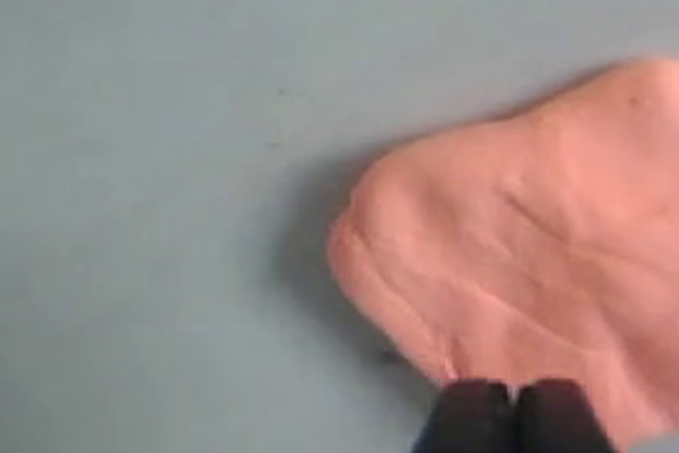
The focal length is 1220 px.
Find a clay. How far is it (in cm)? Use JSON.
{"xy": [598, 240], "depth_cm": 16.7}
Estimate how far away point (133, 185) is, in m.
0.18
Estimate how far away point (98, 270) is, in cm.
18.9
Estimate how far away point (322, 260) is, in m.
0.18
